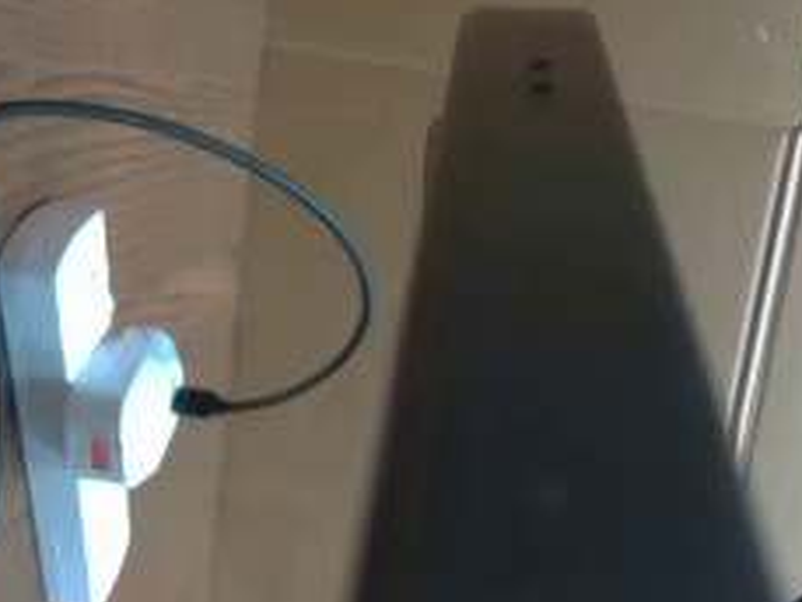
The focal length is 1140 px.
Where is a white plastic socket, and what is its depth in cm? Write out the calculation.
Location: (96, 383)
Endpoints: (15, 413), (174, 390)
Size in the image = sqrt((174 - 15)^2 + (413 - 390)^2) = 161 px
Real size ≈ 6.5 cm
Depth = focal length * real size / size in the image = 1140 * 6.5 / 161 = 46.0 cm
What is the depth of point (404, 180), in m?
0.935
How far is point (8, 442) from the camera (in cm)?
47.4
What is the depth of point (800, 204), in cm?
95.6
